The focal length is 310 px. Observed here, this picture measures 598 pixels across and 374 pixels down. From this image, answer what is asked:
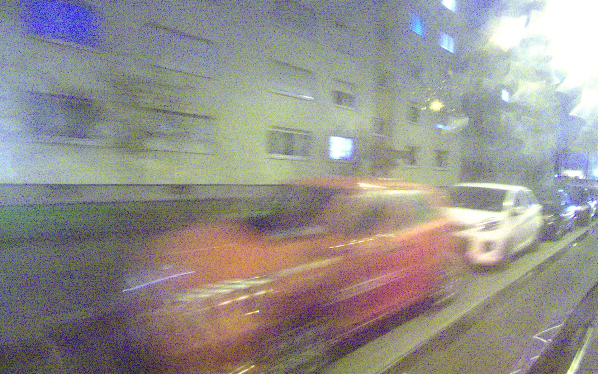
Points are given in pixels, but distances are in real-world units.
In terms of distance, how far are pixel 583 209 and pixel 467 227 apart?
10.1 meters

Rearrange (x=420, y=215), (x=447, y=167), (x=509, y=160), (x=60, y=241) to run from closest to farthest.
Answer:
(x=420, y=215), (x=60, y=241), (x=447, y=167), (x=509, y=160)

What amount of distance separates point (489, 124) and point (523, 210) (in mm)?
32198

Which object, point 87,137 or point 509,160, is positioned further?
point 509,160

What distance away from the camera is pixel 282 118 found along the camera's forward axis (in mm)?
13756

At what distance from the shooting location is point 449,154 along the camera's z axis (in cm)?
2341

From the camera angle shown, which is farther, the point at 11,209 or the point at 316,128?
the point at 316,128

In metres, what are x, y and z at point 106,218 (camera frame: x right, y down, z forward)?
(-4.38, 0.78, 7.20)

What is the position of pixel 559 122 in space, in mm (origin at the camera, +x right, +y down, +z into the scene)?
(41219, -9093, 48151)

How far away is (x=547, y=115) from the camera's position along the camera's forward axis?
148 ft

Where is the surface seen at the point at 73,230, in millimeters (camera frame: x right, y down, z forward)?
(-4375, 887, 6108)

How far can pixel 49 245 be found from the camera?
543 cm

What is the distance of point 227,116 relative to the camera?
1217 centimetres

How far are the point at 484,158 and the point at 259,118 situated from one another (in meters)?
28.8

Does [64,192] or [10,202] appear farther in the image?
[64,192]

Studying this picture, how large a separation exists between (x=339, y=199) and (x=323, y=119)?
12922 mm

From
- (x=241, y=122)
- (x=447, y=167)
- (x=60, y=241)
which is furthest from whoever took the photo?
(x=447, y=167)

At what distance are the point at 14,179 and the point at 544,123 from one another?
56.1m

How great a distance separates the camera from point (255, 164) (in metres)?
13.0

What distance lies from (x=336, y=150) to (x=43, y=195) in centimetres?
1033

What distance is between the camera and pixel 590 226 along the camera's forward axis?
1117 centimetres

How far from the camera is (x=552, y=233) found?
330 inches

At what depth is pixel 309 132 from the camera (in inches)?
589
